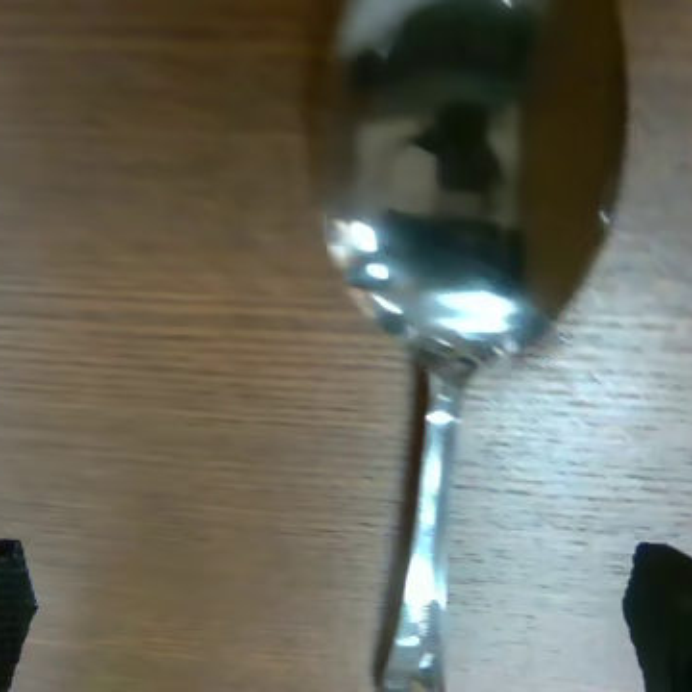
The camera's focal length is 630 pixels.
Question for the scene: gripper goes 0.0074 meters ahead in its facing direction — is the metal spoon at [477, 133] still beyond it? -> Yes.
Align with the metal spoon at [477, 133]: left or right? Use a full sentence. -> To reach the metal spoon at [477, 133], the hand has to go right.
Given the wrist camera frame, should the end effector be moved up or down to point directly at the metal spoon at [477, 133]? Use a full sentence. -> To face the metal spoon at [477, 133] head-on, the arm should shift in its camera frame up.
